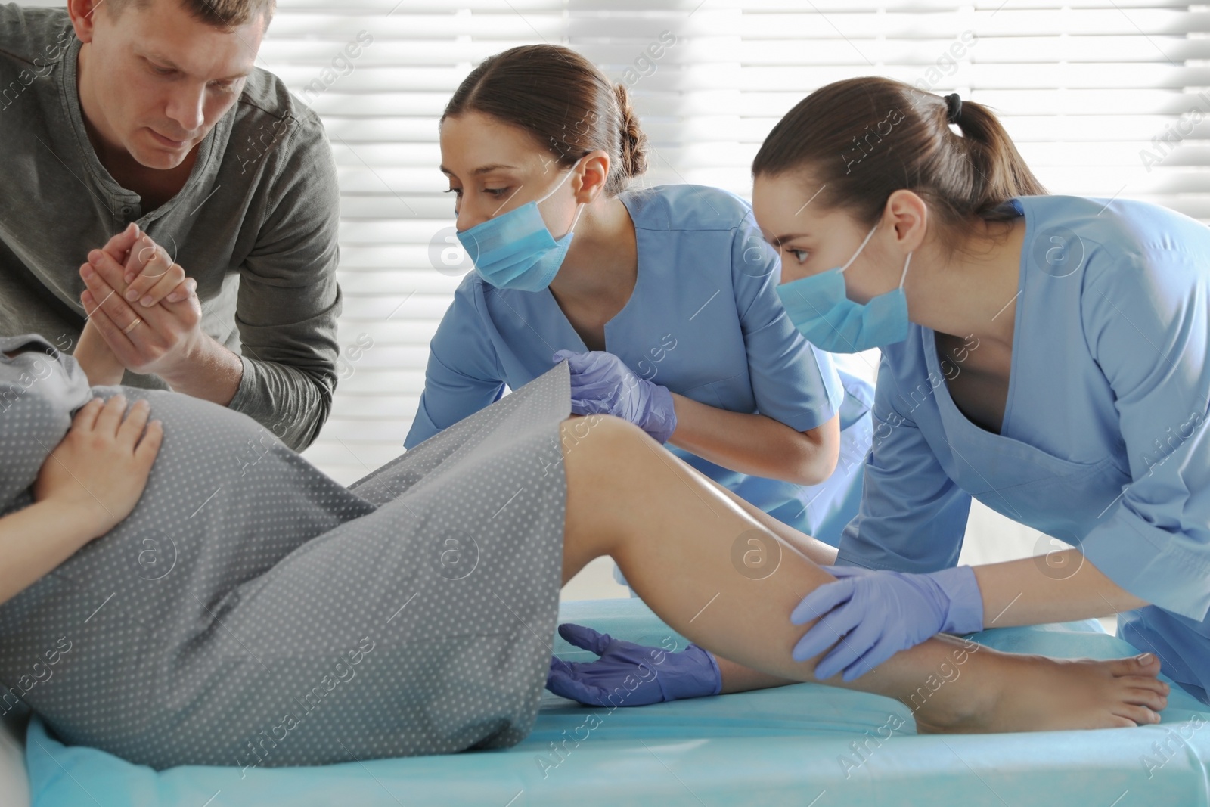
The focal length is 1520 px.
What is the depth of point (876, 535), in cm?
157.2
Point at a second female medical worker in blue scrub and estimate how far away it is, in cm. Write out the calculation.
Pixel: (629, 296)
Endpoints: (445, 114), (851, 513)
Size in pixels = sqrt((851 - 445)**2 + (513 - 114)**2) = 569 px
Physical size ~ 62.3 cm
Depth = focal length * physical size / size in pixels = 1520 * 62.3 / 569 = 166.4 cm
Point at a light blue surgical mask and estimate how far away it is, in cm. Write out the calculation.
Pixel: (519, 246)
Endpoints: (476, 268), (582, 211)
Size in pixels = sqrt((582 - 476)**2 + (268 - 211)**2) = 120 px
Physical size ~ 12.4 cm
Depth = focal length * physical size / size in pixels = 1520 * 12.4 / 120 = 157.1 cm
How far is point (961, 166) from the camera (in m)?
1.41
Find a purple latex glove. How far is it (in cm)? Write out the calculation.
Pixel: (882, 615)
Endpoints: (795, 647), (979, 591)
Size in pixels = sqrt((979 - 795)**2 + (647 - 591)**2) = 192 px
Physical size ~ 16.4 cm
Depth = focal length * physical size / size in pixels = 1520 * 16.4 / 192 = 129.8 cm
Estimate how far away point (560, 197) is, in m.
1.57
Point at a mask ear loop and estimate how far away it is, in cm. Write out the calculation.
Pixel: (560, 185)
Endpoints: (566, 235), (572, 165)
Size in pixels = sqrt((572 - 566)**2 + (235 - 165)**2) = 70 px
Physical size ~ 7.4 cm
Depth = focal length * physical size / size in pixels = 1520 * 7.4 / 70 = 160.7 cm
